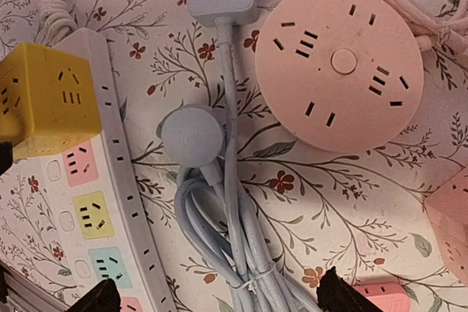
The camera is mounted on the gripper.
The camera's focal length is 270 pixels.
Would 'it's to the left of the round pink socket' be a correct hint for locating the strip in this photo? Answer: yes
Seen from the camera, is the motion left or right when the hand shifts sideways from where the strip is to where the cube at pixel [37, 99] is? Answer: left
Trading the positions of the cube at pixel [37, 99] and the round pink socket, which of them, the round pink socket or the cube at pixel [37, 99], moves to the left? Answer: the round pink socket
